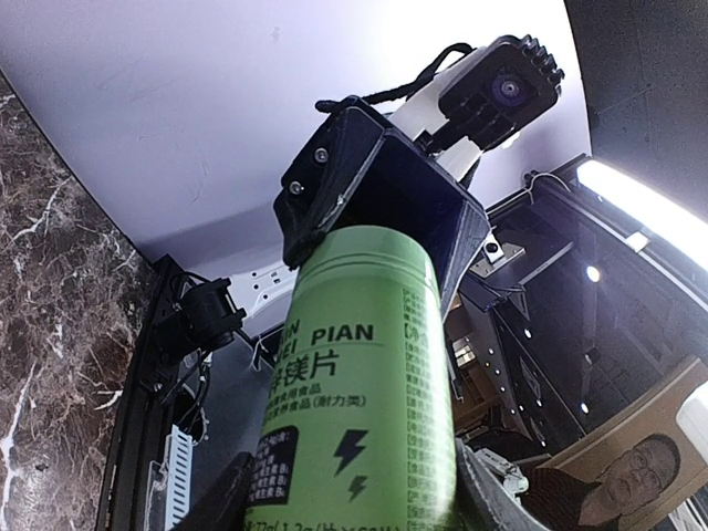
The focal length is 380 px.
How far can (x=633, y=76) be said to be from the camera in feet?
6.942

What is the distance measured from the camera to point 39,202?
0.393 meters

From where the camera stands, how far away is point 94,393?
355 millimetres

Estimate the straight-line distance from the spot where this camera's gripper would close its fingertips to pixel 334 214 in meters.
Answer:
0.083

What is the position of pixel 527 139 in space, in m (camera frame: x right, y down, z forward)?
(0.380, -0.265, 0.699)

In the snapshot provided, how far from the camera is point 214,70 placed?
53.0 centimetres

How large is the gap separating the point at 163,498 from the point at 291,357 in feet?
1.356

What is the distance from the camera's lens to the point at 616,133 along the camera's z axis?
2341 mm

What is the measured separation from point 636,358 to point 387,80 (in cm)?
388.4

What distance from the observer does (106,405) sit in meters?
0.363

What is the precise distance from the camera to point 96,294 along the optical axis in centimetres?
44.0

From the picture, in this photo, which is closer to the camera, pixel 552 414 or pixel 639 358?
pixel 639 358

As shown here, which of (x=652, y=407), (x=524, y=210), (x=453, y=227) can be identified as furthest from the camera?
(x=652, y=407)

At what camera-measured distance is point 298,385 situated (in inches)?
3.22

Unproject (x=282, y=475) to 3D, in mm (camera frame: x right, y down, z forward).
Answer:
(-12, 40, 65)

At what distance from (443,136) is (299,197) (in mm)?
117

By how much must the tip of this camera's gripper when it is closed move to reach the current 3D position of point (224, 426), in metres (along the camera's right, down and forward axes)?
(-0.200, 0.206, 0.469)

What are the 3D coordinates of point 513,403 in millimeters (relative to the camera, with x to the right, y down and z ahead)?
(2620, 2108, 5237)

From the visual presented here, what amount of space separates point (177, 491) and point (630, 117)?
346.1 centimetres

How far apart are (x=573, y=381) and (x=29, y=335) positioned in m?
5.272

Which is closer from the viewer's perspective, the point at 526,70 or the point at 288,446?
the point at 288,446

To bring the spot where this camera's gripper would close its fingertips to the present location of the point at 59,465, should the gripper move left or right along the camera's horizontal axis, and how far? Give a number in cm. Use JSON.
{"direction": "left", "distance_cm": 27.7}

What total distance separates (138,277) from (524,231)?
0.764 metres

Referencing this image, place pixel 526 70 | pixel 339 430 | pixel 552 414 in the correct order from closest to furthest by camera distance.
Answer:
pixel 339 430
pixel 526 70
pixel 552 414

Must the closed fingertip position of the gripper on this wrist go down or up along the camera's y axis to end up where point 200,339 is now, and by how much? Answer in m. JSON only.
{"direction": "down", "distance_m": 0.041}

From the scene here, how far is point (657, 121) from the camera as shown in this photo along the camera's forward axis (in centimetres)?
215.2

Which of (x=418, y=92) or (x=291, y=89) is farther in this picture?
(x=291, y=89)
